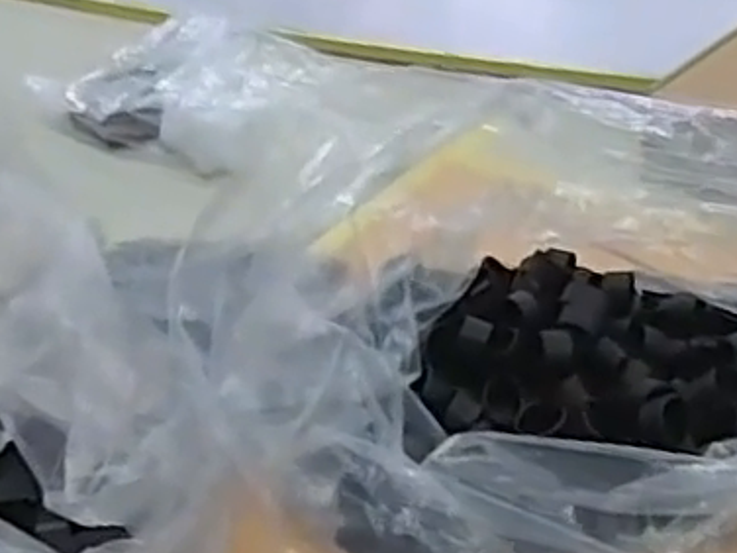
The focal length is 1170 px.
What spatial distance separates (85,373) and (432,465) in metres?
0.18

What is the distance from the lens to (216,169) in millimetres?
1101

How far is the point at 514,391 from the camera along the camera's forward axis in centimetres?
68.0

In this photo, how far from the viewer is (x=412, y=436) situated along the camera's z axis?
0.62 meters

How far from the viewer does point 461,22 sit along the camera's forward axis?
2733 mm

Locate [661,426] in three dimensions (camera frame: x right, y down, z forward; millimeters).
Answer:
(160, 81, 625)

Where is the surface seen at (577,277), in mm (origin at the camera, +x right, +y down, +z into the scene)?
(134, 0, 733)

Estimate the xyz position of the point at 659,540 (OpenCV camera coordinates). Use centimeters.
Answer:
(13.8, 12.4, 54.3)

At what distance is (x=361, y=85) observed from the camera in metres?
1.09

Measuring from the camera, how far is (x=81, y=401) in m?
0.59

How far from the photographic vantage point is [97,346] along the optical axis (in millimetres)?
607

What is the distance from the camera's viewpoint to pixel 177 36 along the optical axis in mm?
1189

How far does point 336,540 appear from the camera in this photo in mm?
652
